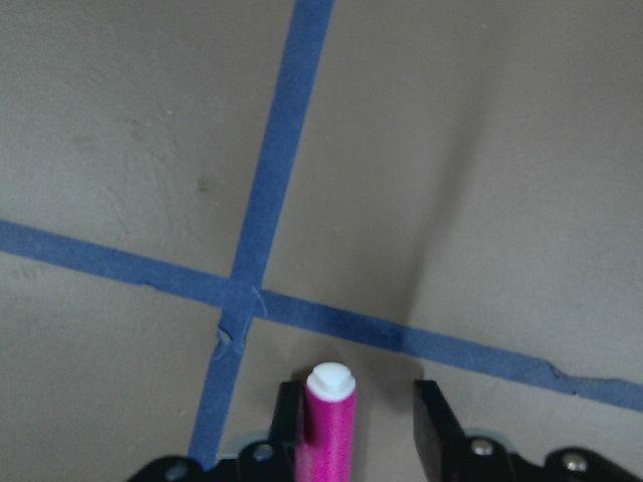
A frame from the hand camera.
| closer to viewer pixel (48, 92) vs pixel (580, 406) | pixel (48, 92) |
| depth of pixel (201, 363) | 6.1 in |
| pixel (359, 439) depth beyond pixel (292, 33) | 1.4 in |
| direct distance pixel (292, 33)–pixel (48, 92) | 2.8 in |
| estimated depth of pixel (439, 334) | 5.9 in |
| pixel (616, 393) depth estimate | 6.2 in |
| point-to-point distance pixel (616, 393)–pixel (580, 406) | 0.5 in |
